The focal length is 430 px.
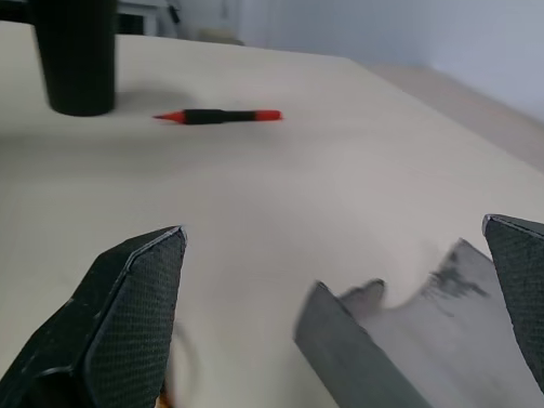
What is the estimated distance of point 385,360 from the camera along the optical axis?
153 millimetres

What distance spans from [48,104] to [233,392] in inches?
13.64

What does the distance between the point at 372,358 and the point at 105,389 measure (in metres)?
0.118

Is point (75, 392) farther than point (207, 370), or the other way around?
point (207, 370)

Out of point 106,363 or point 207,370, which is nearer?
point 106,363

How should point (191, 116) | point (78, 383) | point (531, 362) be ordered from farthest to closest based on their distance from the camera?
point (191, 116), point (531, 362), point (78, 383)

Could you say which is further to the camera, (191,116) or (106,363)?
(191,116)

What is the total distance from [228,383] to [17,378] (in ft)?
0.450

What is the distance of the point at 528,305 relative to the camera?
7.9cm

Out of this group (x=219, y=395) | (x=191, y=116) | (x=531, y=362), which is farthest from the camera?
(x=191, y=116)

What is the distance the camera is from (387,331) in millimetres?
215

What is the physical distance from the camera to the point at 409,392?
14.3 cm

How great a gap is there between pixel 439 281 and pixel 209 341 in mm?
129

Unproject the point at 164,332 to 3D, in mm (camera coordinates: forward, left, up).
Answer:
(86, 22, -26)

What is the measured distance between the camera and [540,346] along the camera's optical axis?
0.075 m

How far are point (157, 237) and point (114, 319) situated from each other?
0.077ft

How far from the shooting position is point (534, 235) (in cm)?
7.7

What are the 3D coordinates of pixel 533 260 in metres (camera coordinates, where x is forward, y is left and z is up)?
(0.077, -0.050, -0.011)

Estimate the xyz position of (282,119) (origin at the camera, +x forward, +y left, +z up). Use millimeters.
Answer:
(465, -12, 92)

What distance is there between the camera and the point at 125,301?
6.9 cm

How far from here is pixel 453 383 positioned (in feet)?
0.631

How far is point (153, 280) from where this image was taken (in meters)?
0.081

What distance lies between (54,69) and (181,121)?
11.4cm
